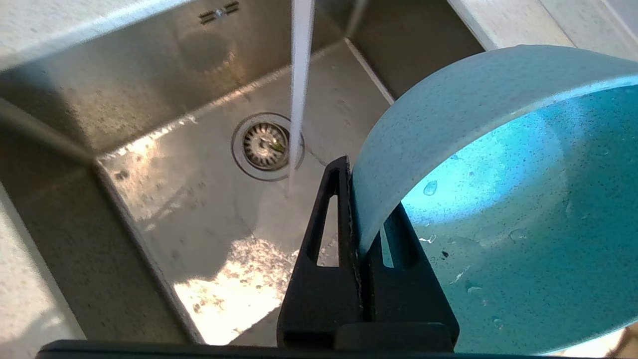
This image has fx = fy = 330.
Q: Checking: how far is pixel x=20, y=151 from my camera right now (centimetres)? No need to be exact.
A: 31 cm
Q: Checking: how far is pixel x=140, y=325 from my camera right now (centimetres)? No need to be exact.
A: 34 cm
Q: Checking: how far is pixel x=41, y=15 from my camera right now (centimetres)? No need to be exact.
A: 28 cm
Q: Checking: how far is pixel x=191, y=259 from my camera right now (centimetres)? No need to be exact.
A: 45 cm
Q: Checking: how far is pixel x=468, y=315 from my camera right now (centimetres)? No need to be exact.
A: 16 cm
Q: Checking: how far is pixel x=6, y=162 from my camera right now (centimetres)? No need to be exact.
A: 28 cm
